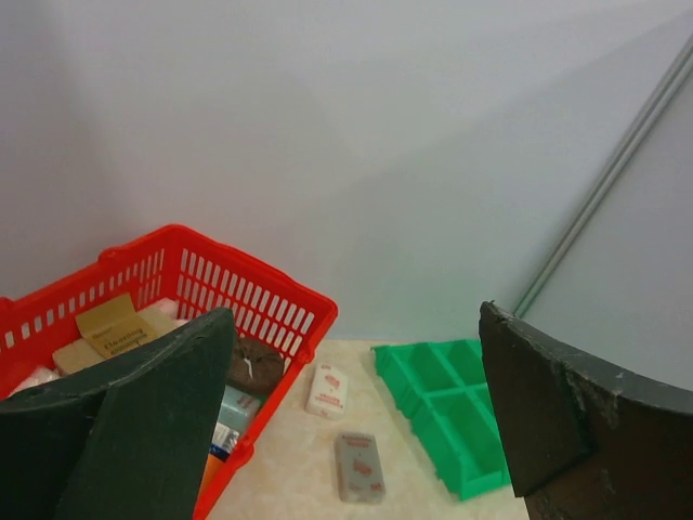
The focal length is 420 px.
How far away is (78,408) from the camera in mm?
67

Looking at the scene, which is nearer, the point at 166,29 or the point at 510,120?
the point at 166,29

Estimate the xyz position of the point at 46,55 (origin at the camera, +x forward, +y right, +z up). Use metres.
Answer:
(0.538, -0.394, 0.263)

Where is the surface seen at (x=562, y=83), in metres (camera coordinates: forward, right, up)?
(0.797, 0.400, 0.336)

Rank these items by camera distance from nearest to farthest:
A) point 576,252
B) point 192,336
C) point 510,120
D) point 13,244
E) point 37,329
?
point 192,336 → point 37,329 → point 13,244 → point 510,120 → point 576,252

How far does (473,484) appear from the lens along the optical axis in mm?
714

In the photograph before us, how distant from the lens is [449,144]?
799mm

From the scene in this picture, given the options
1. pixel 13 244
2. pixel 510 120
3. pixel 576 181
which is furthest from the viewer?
pixel 576 181

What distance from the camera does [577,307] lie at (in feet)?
3.291

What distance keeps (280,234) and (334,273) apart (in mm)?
153

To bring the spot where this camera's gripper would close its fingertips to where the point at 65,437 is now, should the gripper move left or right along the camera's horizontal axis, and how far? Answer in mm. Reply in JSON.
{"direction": "left", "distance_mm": 45}

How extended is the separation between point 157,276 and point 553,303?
911 millimetres

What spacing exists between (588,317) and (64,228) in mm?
1071

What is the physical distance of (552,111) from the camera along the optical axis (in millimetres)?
826

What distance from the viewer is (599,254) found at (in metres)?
0.966

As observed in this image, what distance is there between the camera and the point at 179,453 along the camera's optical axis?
103mm

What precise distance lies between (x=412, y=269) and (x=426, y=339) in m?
0.254

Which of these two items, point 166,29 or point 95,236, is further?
point 95,236

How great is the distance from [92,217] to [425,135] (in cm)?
58.0

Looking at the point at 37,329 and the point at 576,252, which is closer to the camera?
the point at 37,329

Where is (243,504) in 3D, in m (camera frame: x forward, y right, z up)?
(0.601, -0.156, -0.349)

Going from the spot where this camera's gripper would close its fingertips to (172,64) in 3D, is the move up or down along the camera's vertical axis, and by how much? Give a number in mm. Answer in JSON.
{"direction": "up", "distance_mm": 294}

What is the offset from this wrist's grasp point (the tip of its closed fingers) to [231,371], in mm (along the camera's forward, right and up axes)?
(462, -176, -141)

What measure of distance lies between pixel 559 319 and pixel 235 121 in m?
0.872

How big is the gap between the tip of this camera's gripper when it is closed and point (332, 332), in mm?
848

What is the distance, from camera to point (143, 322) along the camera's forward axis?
0.608 meters

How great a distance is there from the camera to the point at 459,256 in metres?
0.975
